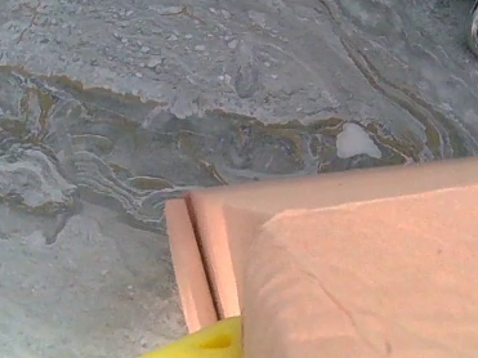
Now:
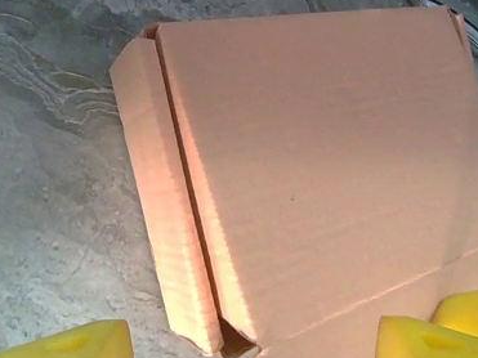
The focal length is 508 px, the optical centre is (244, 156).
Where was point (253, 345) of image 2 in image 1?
moved
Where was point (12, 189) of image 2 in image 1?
[100, 291]
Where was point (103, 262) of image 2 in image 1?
hidden
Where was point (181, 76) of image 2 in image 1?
moved
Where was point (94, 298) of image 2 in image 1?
out of view
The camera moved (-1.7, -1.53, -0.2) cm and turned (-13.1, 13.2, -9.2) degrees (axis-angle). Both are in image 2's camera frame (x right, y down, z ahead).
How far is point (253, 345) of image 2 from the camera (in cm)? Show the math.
Same point in image 1: it moved, so can't triangulate
Depth by eye: about 14.4 cm
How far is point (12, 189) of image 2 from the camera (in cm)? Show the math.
Same point in image 1: (100, 291)
Lens distortion: small
Without the rotation = (100, 291) rotated by (13.1, -13.2, 9.2) degrees = (-44, 143)
Shift in x = -44 - 12 = -56 px
Pixels from centre = -44 - 244 = -288 px
Depth = (focal length * move right - pixels from centre * move ahead) / shift = (508 * (-1.7) - (-288) * (-0.2)) / (-56) = (-863.6 - 57.6) / (-56) = -921.2 / (-56) = 16.4 cm
